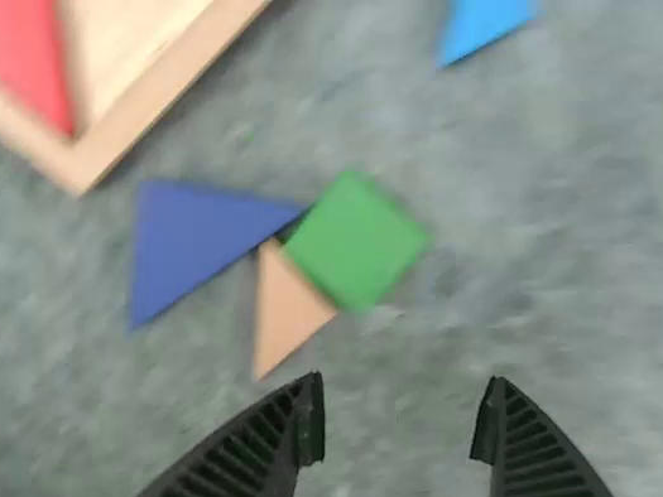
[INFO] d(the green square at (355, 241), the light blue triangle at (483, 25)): 8 cm
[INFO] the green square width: 4 cm
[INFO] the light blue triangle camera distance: 18 cm
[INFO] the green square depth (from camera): 19 cm
